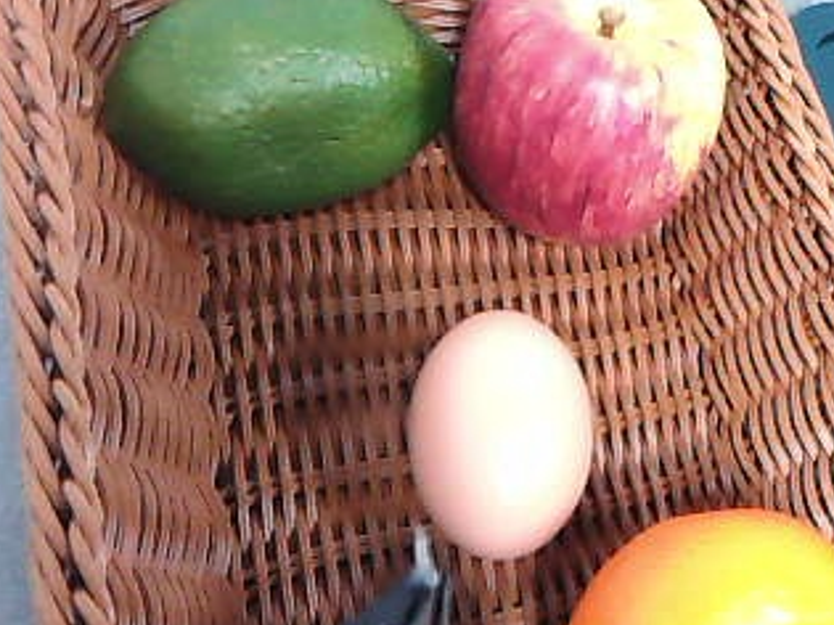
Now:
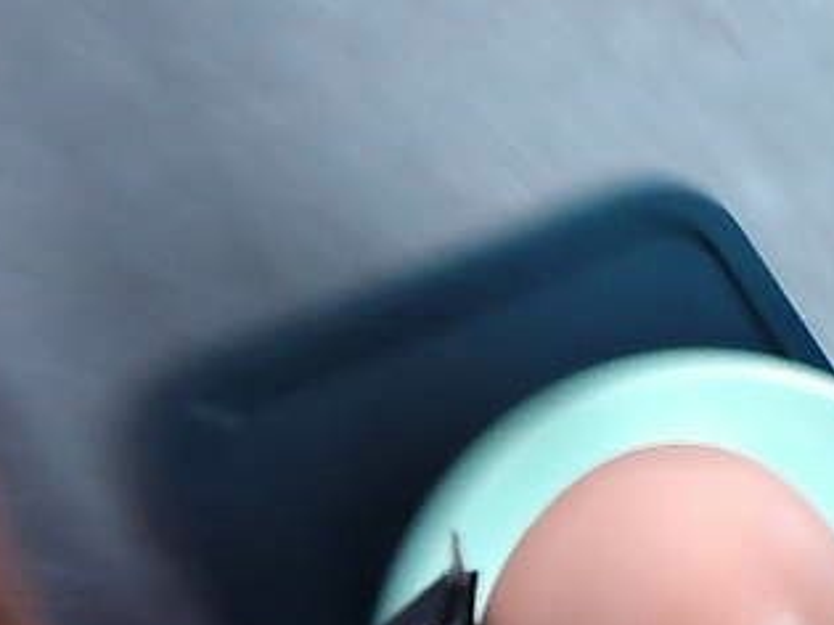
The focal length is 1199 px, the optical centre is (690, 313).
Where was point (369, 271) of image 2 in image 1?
out of view
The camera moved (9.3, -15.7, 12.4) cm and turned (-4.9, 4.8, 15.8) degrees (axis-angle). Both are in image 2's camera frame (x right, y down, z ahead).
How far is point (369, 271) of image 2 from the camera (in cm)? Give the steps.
In image 1: out of view, so can't triangulate
Estimated depth ≈ 31.8 cm
